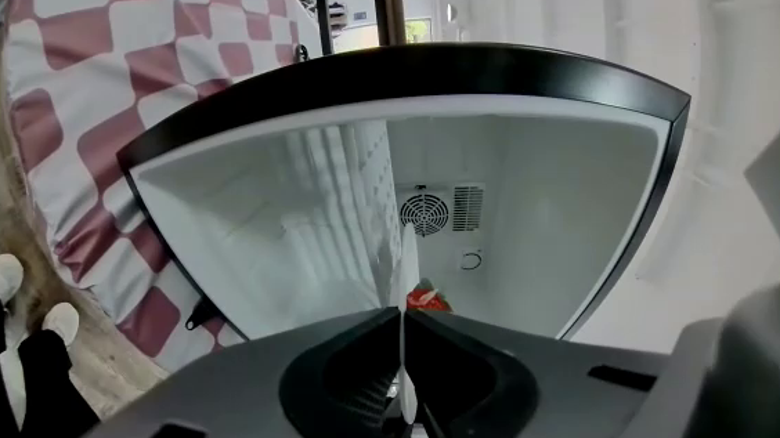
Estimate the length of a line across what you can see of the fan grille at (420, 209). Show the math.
Real size ≈ 7.7 cm
Endpoints: (409, 198), (440, 229)
Size in pixels = sqrt((440 - 409)^2 + (229 - 198)^2) = 44 px
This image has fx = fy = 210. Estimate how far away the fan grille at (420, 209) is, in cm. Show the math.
Depth = focal length * real size / size in pixels = 210 * 7.7 / 44 = 36.8 cm
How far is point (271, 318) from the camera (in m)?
0.309
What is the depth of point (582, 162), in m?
0.148
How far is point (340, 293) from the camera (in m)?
0.442
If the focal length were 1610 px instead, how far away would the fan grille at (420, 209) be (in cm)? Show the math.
Depth = focal length * real size / size in pixels = 1610 * 7.7 / 44 = 281.8 cm
